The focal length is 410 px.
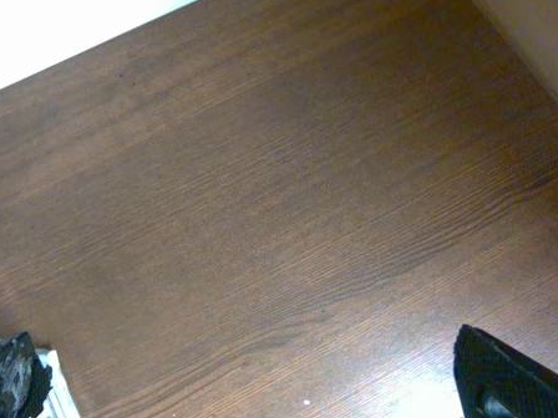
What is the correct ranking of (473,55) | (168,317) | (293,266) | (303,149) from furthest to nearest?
(473,55) > (303,149) > (293,266) > (168,317)

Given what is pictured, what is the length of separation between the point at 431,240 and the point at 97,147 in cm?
39.4

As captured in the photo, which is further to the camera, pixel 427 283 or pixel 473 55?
pixel 473 55

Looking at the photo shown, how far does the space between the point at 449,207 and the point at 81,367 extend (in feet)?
1.419

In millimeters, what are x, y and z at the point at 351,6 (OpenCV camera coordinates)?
(93, -264, 540)

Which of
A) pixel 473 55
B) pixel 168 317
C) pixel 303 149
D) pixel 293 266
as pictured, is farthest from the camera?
pixel 473 55

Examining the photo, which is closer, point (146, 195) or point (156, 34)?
point (146, 195)

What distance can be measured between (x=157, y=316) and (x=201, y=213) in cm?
12.0

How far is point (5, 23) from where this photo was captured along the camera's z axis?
397mm

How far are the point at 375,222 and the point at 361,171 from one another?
0.201 ft

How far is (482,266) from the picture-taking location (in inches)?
18.27

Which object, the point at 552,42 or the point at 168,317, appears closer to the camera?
the point at 168,317

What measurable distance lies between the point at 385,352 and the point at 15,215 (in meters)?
0.427

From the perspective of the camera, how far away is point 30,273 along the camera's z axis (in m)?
0.408

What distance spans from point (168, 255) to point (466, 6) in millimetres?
497

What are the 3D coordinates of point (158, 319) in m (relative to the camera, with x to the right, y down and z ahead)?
(-0.126, 0.116, 0.412)

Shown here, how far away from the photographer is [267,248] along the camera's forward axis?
1.456 ft

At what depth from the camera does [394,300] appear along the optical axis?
1.456 feet

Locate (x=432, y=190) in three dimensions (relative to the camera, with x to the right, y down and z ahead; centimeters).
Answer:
(17.2, -2.1, 48.2)

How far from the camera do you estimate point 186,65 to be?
0.494m

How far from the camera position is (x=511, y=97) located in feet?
1.721

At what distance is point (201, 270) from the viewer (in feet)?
1.411

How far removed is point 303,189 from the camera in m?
0.466
